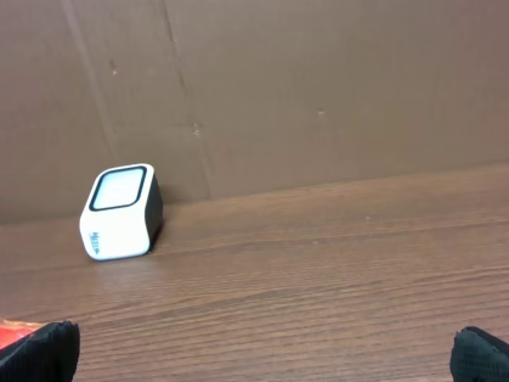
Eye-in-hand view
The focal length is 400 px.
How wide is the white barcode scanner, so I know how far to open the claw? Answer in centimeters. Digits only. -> 11
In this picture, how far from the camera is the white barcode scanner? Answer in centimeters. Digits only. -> 50
